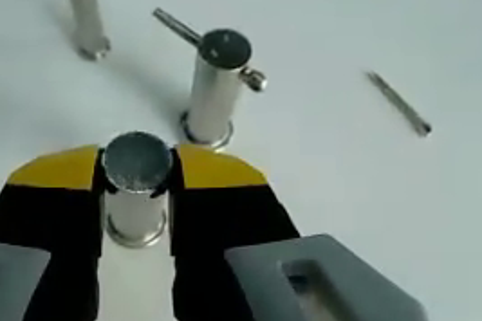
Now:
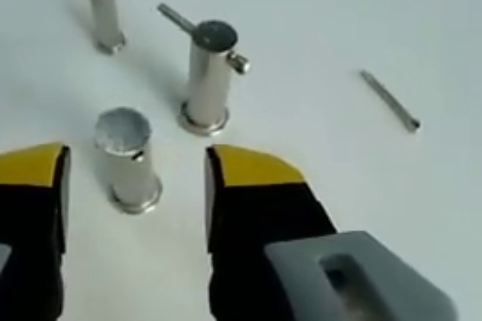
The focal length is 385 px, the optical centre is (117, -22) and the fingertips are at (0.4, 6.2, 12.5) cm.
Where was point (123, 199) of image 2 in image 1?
[122, 231]
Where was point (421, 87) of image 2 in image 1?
[424, 84]
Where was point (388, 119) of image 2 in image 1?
[398, 124]
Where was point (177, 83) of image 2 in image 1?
[176, 96]
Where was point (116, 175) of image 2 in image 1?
[117, 206]
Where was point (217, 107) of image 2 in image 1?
[221, 121]
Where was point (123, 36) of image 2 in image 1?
[108, 41]
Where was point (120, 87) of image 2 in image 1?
[107, 98]
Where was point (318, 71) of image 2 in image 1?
[322, 74]
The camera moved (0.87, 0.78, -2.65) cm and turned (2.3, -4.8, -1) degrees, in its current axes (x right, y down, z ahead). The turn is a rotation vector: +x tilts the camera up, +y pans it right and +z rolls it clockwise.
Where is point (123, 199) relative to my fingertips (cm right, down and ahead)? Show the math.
Same point in image 1: (122, 231)
Lens distortion: too large to triangulate
Estimated depth ≈ 14.9 cm
Right of the camera ≈ 0.3 cm
Down from the camera ≈ 9.7 cm
From the fingertips = (right, down, depth) − fingertips = (0.3, 9.7, 14.9) − (0.4, 6.2, 12.5) = (-0.1, 3.5, 2.4) cm
If I closed now, would that point be between the fingertips? no
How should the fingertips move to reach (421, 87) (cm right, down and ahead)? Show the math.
Same point in image 1: (424, 84)
Lens distortion: too large to triangulate
Estimated depth ≈ 17.7 cm
Right of the camera ≈ 19.0 cm
Down from the camera ≈ 6.8 cm
From the fingertips = (right, down, depth) − fingertips = (19.0, 6.8, 17.7) − (0.4, 6.2, 12.5) = (18.6, 0.6, 5.2) cm
If I closed now, would that point be between the fingertips? no
